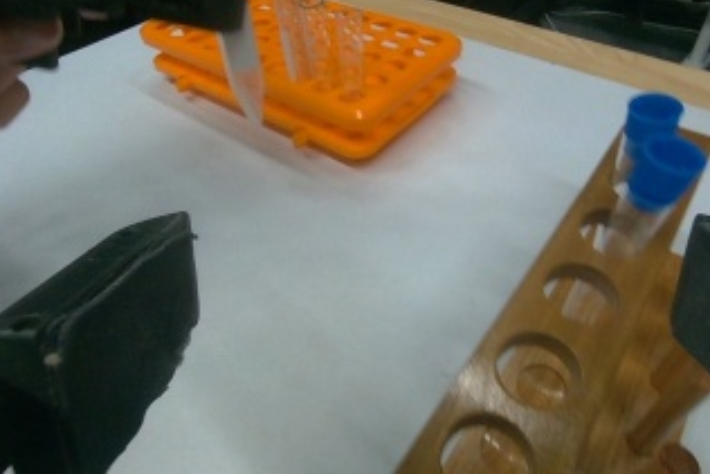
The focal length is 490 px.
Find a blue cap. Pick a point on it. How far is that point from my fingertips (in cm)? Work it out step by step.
Where the fingertips would meet: pixel (421, 232), depth ~ 11.2 cm
Blue cap: pixel (670, 165), depth ~ 13.6 cm
Ahead = object depth - fingertip depth = 13.6 - 11.2 = 2.4 cm
Right of the fingertips ~ 7.2 cm
Down from the fingertips ~ -1.7 cm
Total distance = sqrt(ahead**2 + right**2 + down**2) = sqrt(2.4**2 + 7.2**2 + (-1.7)**2) = 7.8 cm
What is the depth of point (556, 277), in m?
0.160
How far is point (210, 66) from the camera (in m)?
0.361
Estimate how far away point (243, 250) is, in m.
0.283
